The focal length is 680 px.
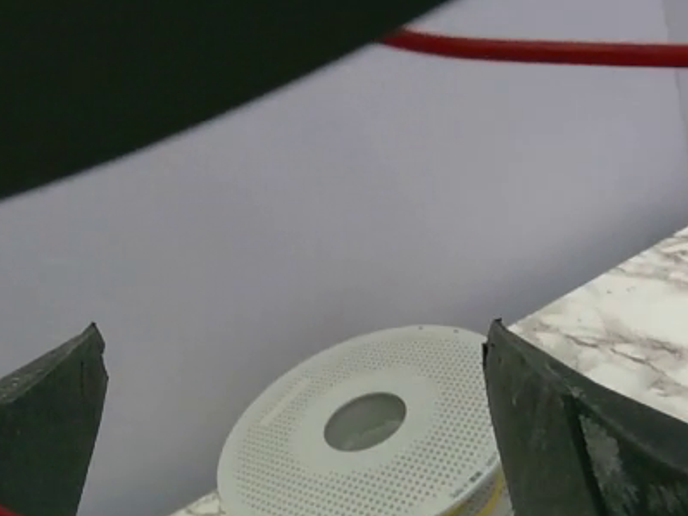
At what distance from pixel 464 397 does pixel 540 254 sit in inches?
9.92

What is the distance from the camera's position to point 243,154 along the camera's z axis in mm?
505

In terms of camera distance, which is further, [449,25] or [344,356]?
[449,25]

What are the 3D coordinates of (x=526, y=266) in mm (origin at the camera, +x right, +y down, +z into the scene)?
(164, 8, 617)

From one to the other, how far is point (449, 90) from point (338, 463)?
31.0cm

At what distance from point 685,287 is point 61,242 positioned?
1.564 feet

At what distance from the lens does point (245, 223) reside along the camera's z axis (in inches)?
20.40

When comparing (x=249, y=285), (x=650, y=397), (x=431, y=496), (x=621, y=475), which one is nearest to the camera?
(x=621, y=475)

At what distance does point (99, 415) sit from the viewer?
0.144m

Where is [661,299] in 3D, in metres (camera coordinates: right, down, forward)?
(0.249, 0.032, 0.537)

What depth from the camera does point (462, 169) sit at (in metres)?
0.571

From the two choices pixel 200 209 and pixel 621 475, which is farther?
pixel 200 209

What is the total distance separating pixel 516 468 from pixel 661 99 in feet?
1.925

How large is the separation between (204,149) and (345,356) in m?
0.183

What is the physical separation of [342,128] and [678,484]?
0.472 meters

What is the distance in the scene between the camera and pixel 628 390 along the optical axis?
46.0 centimetres

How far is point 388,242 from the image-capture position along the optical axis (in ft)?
1.851

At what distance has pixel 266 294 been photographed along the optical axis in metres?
0.538

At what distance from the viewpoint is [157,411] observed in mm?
532

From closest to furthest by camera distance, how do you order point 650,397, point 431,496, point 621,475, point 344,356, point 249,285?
1. point 621,475
2. point 431,496
3. point 650,397
4. point 344,356
5. point 249,285

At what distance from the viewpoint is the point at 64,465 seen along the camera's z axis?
0.124m

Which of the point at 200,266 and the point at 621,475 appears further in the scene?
the point at 200,266

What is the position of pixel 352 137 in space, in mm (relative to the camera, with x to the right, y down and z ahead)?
(6, -94, 530)
